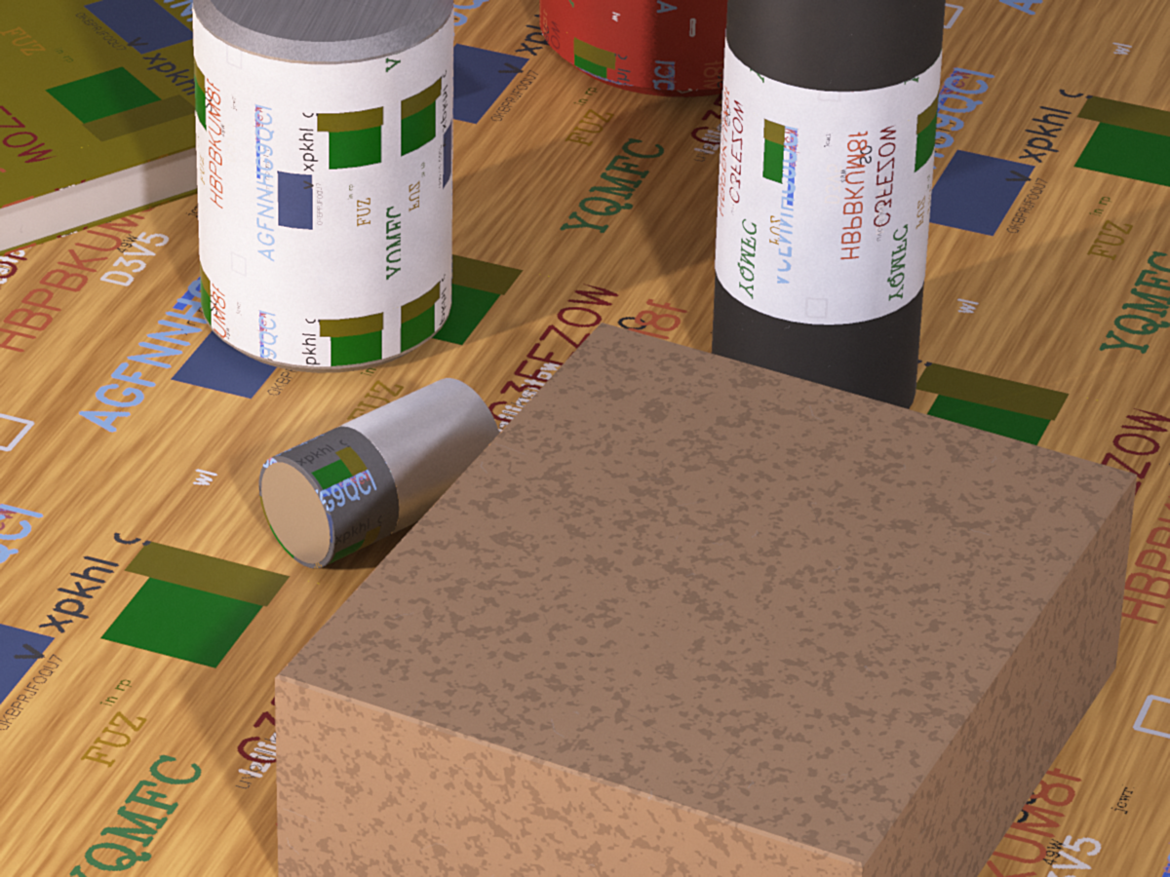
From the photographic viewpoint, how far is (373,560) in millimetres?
1262

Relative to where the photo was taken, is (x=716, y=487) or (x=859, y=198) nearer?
(x=716, y=487)

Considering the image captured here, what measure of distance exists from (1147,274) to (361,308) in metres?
0.24

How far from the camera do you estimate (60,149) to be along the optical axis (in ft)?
4.61

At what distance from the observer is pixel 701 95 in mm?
1477

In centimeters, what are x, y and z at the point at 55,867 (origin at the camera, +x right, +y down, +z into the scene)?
(-13.2, 10.7, 115.0)

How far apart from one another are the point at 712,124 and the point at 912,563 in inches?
13.24

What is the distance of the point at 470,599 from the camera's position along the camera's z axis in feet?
3.74

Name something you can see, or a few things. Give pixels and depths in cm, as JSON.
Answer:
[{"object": "box", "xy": [707, 640], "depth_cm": 112.7}]

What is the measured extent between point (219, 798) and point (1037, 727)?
0.686 ft

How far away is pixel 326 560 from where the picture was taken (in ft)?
4.09

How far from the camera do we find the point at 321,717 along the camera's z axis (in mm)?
1112

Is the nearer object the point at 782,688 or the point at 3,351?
the point at 782,688

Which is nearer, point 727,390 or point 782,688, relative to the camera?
point 782,688

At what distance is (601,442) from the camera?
3.929 ft

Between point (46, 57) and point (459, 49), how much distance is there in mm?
137

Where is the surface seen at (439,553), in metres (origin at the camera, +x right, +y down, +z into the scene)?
(-0.037, 0.029, 1.155)

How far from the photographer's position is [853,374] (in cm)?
130.4
